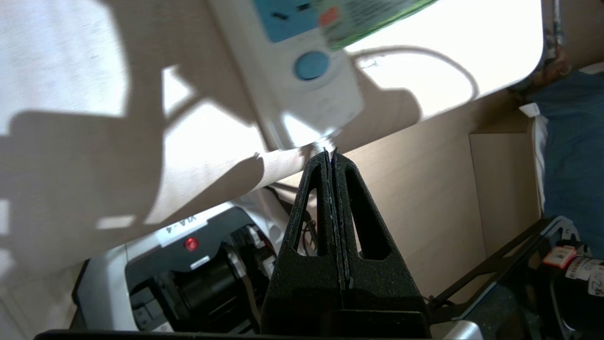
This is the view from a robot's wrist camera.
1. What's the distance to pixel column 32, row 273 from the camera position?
~13.7 cm
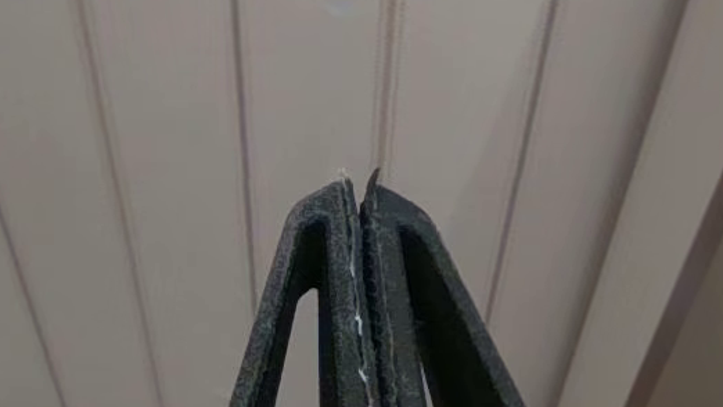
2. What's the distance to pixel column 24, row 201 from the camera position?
~79.6 cm
